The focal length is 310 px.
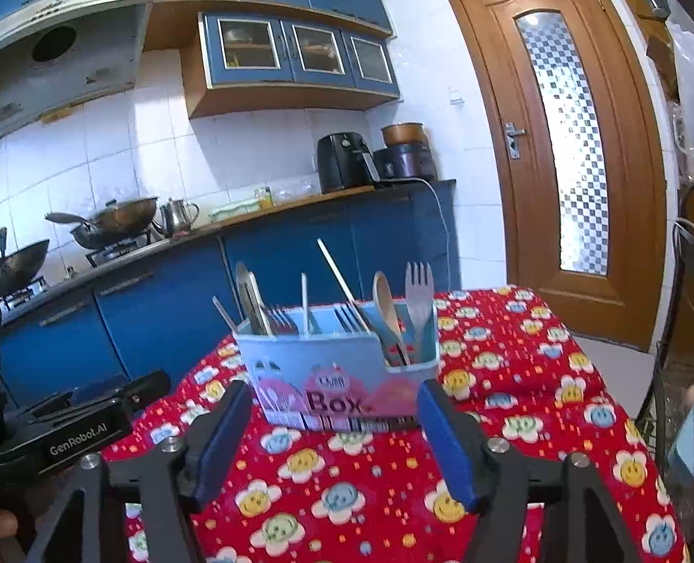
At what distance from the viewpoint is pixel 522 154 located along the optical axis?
1.184 metres

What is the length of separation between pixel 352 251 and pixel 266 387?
0.856 metres

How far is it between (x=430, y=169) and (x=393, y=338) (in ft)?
4.604

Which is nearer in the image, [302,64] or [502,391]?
[502,391]

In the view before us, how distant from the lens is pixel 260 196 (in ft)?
4.275

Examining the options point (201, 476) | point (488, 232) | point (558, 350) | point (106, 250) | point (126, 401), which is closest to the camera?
point (201, 476)

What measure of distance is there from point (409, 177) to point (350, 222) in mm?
546

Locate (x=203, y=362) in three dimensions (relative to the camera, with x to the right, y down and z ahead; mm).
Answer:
(-239, 132, 456)

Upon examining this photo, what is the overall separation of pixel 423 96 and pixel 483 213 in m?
0.723

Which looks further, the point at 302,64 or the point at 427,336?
the point at 302,64

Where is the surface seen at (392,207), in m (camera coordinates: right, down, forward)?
(0.189, -0.309, 1.231)

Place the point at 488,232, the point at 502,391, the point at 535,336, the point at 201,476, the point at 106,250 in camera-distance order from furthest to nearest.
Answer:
the point at 488,232
the point at 106,250
the point at 535,336
the point at 502,391
the point at 201,476

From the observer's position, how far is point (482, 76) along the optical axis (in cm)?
114.9

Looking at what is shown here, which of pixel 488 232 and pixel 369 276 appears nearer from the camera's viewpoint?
pixel 369 276

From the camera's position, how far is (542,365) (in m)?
0.291

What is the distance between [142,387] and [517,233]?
157.0cm

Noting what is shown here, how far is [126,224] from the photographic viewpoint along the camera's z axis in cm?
73.1

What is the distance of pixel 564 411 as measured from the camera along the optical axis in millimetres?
216

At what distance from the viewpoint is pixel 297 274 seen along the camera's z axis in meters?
0.957

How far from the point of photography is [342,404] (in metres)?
0.262

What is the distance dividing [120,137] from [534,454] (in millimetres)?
1493

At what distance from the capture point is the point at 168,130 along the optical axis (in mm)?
1034

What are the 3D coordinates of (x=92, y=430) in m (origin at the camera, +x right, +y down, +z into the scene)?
(-0.114, 0.065, 0.089)
